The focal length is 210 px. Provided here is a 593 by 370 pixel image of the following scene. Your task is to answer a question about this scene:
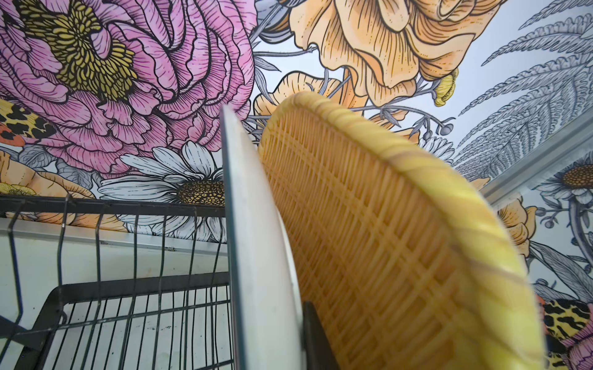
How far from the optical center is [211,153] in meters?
0.323

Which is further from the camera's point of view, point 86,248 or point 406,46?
point 86,248

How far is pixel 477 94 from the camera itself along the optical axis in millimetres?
310

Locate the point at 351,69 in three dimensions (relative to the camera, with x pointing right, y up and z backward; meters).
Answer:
(0.078, 0.153, -0.267)

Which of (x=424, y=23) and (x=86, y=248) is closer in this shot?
(x=424, y=23)

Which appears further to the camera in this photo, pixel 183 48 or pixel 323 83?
pixel 323 83

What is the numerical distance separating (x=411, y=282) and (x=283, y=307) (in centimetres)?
4.5

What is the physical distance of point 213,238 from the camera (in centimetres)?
47.1

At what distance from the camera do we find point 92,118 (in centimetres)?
26.9

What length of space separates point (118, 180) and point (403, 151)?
414 mm

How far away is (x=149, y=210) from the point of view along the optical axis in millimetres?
200

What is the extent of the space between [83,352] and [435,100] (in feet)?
1.972

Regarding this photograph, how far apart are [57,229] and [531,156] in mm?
897

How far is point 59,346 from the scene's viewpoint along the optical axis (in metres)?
0.280

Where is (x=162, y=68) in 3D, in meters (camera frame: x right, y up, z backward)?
(-0.148, 0.140, -0.241)

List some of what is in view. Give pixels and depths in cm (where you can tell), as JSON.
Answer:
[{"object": "yellow plate", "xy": [385, 240], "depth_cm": 8.2}, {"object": "white plate", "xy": [256, 256]}]

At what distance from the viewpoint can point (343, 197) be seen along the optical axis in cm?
10.5

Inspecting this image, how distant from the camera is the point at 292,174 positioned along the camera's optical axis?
15.7 centimetres
